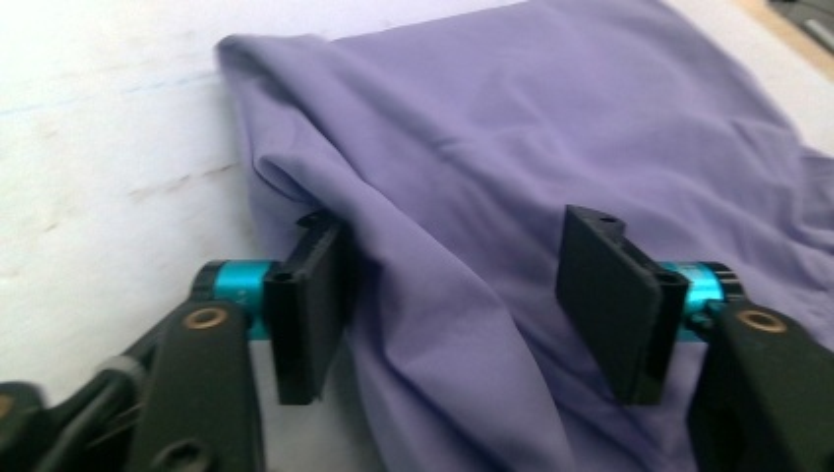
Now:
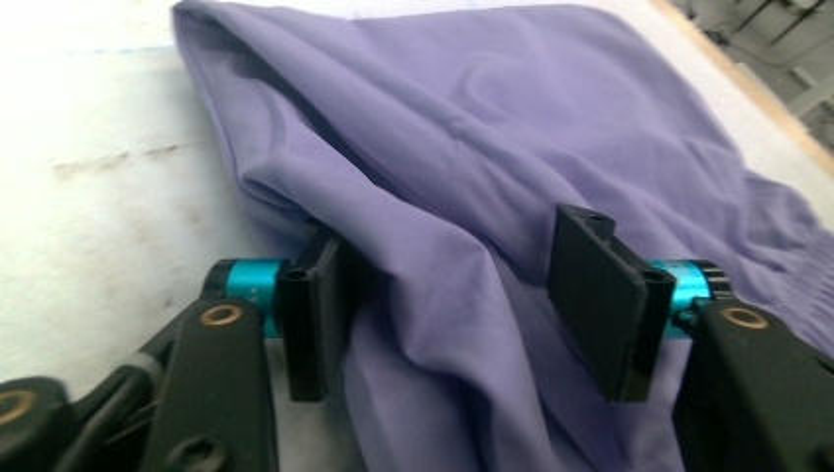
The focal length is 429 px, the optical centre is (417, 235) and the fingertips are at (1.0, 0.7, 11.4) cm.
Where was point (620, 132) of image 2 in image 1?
[659, 119]
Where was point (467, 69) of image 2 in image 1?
[495, 67]
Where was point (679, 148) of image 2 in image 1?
[725, 130]
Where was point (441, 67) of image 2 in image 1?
[464, 71]
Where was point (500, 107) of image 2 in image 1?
[528, 104]
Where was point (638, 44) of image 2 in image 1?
[678, 22]
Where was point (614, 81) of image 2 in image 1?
[652, 64]
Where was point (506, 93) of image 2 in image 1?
[534, 89]
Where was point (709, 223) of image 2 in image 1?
[758, 207]
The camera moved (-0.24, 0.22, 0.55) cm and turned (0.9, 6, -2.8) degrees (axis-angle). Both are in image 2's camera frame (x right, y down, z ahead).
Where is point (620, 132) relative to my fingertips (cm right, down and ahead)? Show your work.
In image 1: (659, 119)
Lens distortion: small
With the camera's turn undone = (659, 119) rotated by (-0.9, -6, 2.8) degrees = (607, 142)
Parallax in x = 607 - 620 = -13 px
Pixels from centre = 607 - 417 = 190 px
Depth = (focal length * move right - pixels from centre * move ahead) / parallax = (429 * (-0.24) - 190 * 0.55) / (-13) = (-102.96 - 104.5) / (-13) = -207.46 / (-13) = 16.0 cm
Right of the camera = (x - centre x) * depth / focal length = (620 - 417) * 16.0 / 429 = 7.6 cm
Down from the camera = (y - centre y) * depth / focal length = (132 - 235) * 16.0 / 429 = -3.8 cm
From the fingertips = (right, down, depth) - fingertips = (7.6, -3.8, 16.0) - (1.0, 0.7, 11.4) = (6.6, -4.5, 4.6) cm
Is that point where the fingertips would close? no
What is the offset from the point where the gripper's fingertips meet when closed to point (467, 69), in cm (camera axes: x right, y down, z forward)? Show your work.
In image 1: (495, 67)
Lens distortion: small
With the camera's turn undone = (495, 67) rotated by (-0.9, -6, 2.8) degrees = (457, 80)
Parallax in y = 80 - 69 = 11 px
Pixels from centre = 80 - 235 = -155 px
Depth = (focal length * move down - pixels from centre * move ahead) / parallax = (429 * 0.22 - (-155) * 0.55) / 11 = (94.38 - (-85.25)) / 11 = 179.63 / 11 = 16.3 cm
Right of the camera = (x - centre x) * depth / focal length = (467 - 417) * 16.3 / 429 = 1.9 cm
Down from the camera = (y - centre y) * depth / focal length = (69 - 235) * 16.3 / 429 = -6.3 cm
From the fingertips = (right, down, depth) - fingertips = (1.9, -6.3, 16.3) - (1.0, 0.7, 11.4) = (0.9, -7.0, 4.9) cm
Is that point where the fingertips would close? no
